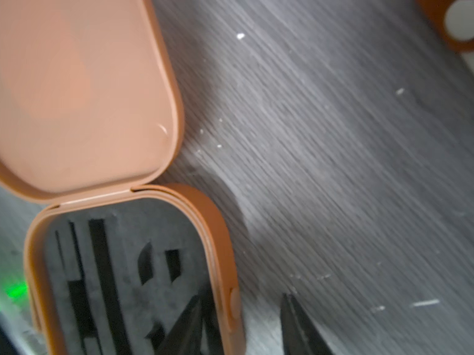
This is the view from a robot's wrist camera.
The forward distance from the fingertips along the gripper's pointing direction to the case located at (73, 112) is 0.029 meters.
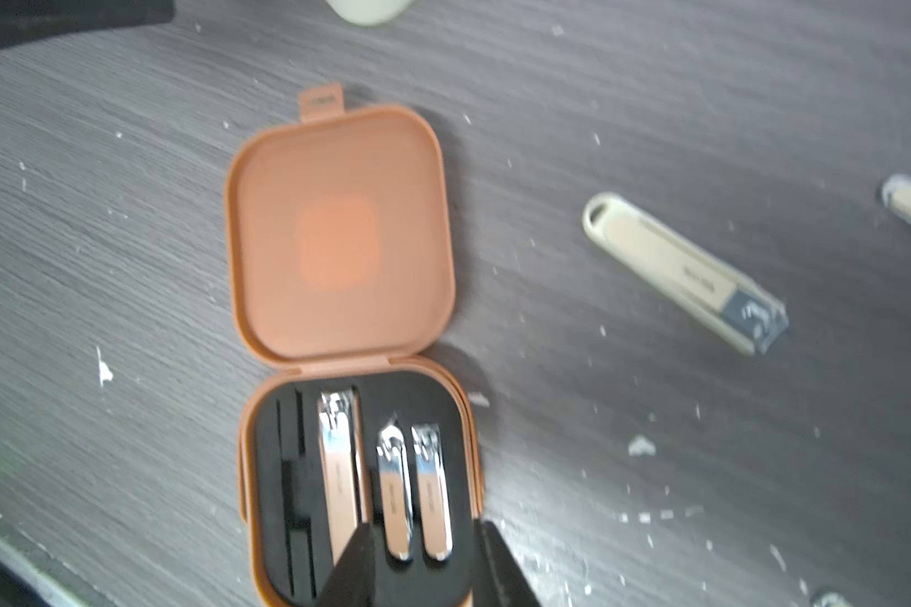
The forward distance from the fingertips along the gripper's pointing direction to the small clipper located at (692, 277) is 0.081 meters.
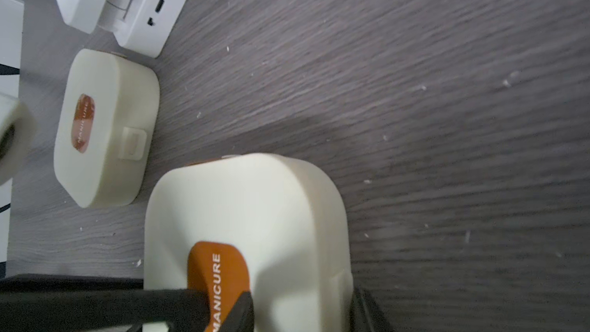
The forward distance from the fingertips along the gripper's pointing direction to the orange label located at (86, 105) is 0.127 meters.
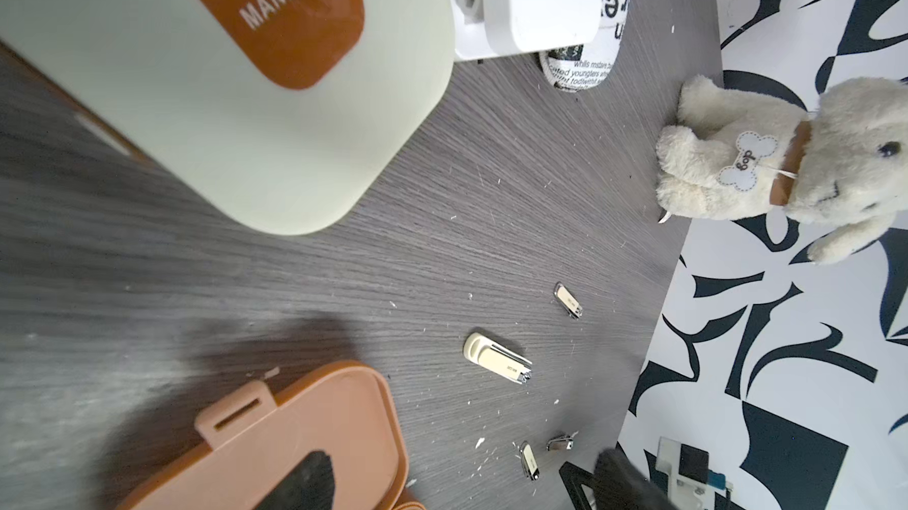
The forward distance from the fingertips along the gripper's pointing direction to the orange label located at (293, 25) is 0.048 meters.
